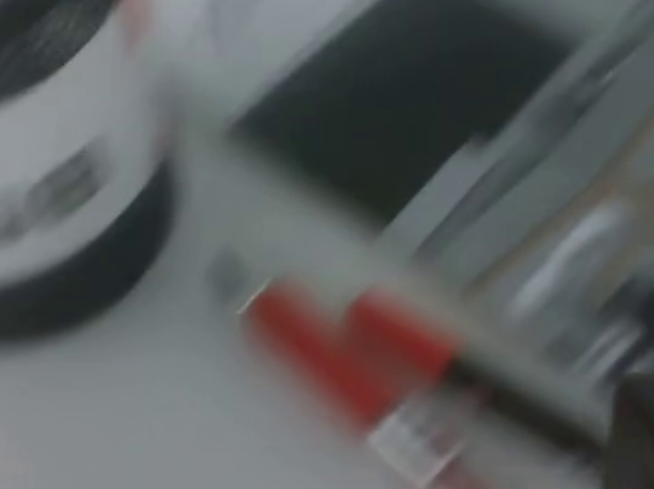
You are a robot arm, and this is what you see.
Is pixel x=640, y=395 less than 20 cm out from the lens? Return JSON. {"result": true}
